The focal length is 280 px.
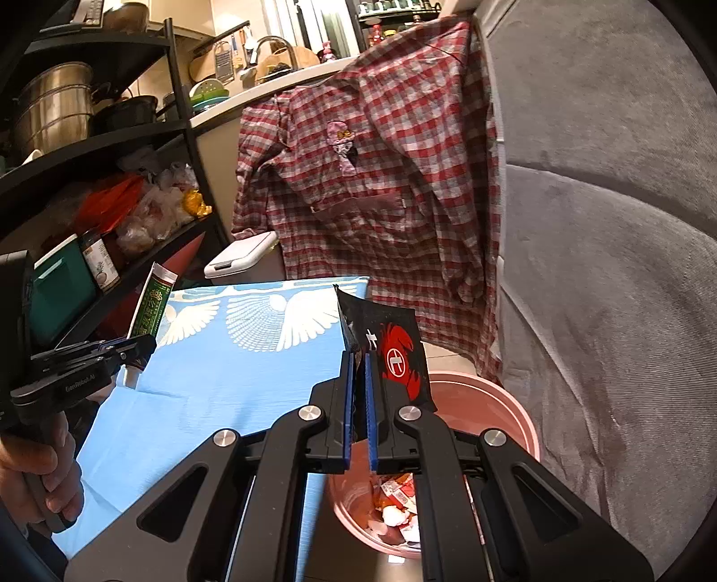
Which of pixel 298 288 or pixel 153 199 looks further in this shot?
pixel 153 199

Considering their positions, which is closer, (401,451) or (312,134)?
(401,451)

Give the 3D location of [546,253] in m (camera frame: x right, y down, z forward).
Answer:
(0.205, -0.044, 0.248)

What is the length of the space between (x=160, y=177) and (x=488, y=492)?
3.700ft

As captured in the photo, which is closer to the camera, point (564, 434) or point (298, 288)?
point (564, 434)

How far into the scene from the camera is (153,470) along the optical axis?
0.22m

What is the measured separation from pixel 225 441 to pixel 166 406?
0.40 metres

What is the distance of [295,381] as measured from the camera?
0.34 metres

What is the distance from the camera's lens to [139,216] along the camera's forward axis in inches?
24.20

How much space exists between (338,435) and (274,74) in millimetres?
1305

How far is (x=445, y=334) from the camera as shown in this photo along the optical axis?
721mm

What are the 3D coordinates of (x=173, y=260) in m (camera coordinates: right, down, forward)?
(-0.558, -0.099, 0.690)

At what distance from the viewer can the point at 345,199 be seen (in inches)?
28.22

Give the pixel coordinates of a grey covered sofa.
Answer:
(604, 268)

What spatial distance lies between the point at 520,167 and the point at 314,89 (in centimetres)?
57.6

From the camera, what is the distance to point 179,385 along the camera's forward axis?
35.9 cm

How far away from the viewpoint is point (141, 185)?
0.57 meters

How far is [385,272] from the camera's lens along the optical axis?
786 millimetres

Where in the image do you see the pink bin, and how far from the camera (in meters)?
(515, 417), 0.278 meters
